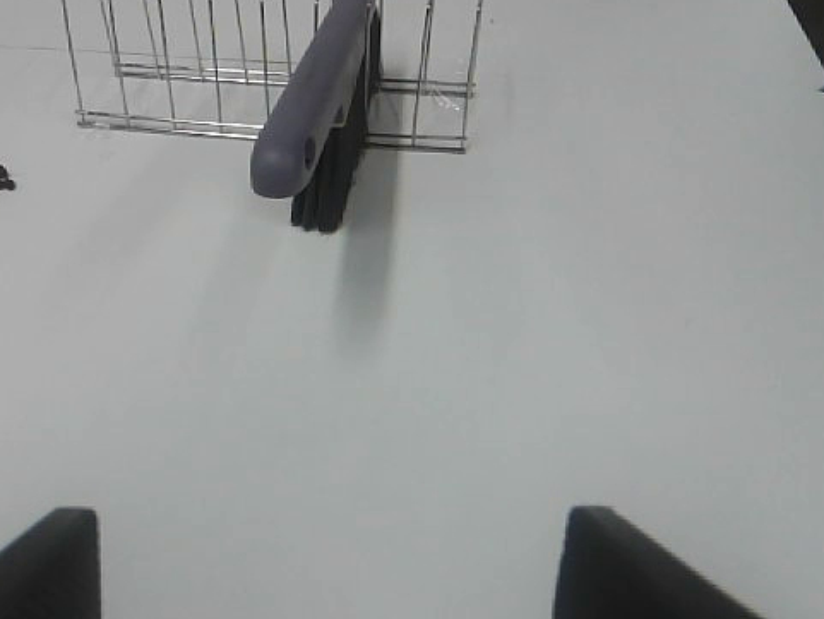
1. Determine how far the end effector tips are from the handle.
I estimate 366 millimeters.
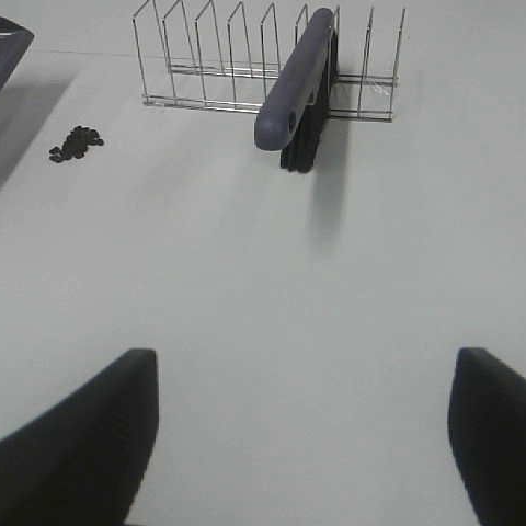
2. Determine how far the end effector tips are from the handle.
I estimate 365 millimeters.
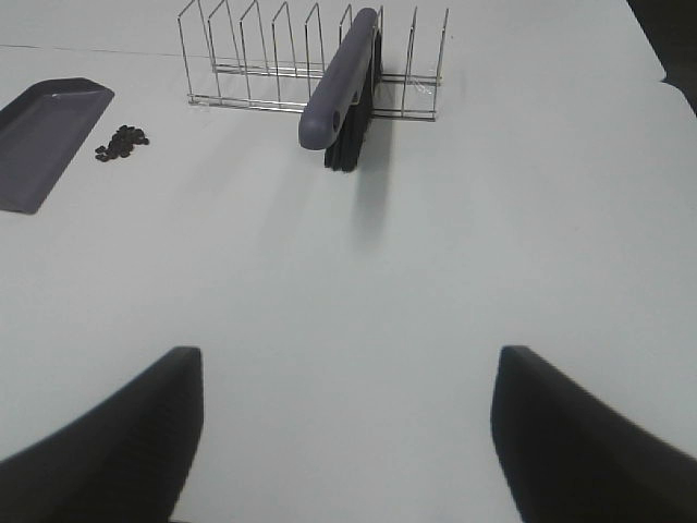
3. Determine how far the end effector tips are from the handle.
I estimate 366 millimeters.
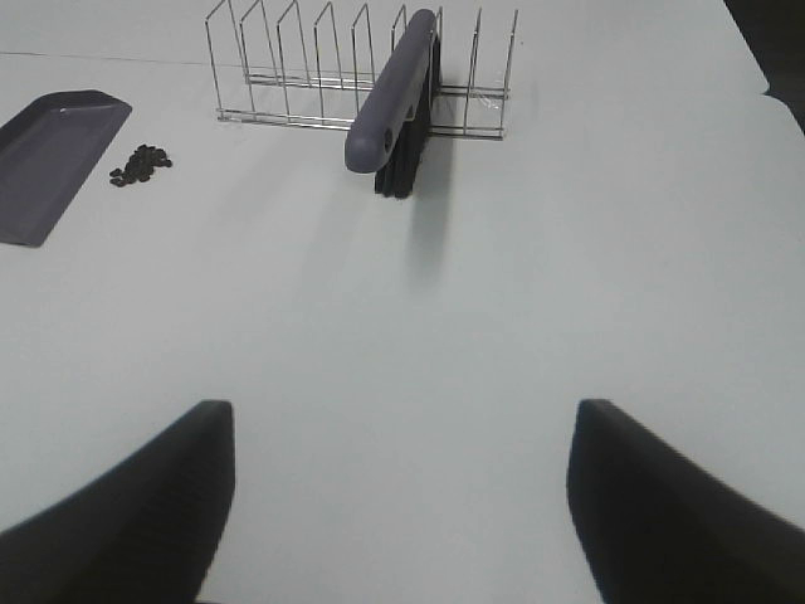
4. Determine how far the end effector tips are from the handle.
I estimate 366 millimeters.
